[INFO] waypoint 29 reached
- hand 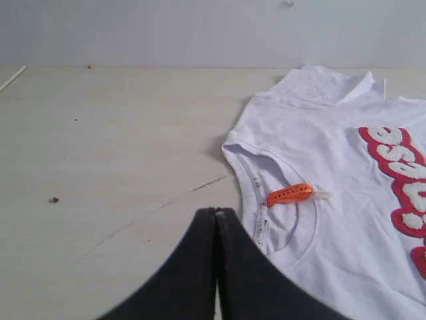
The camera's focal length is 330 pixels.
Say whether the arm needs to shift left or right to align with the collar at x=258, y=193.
right
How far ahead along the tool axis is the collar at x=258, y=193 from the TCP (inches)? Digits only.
9.2
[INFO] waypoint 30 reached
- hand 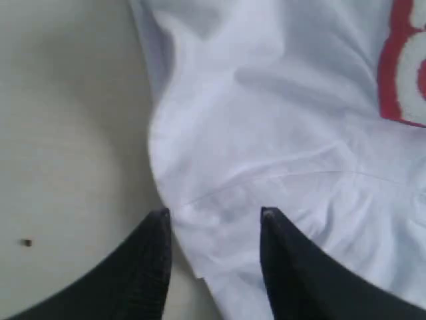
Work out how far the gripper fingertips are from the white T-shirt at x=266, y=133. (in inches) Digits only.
4.4
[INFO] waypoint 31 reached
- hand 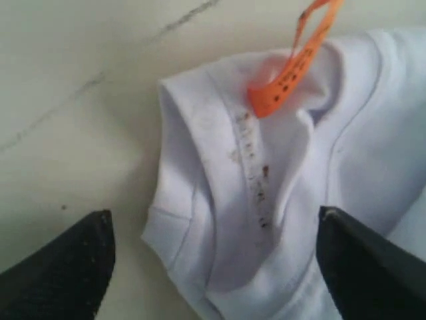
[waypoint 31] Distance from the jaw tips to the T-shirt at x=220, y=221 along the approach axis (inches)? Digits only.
0.5
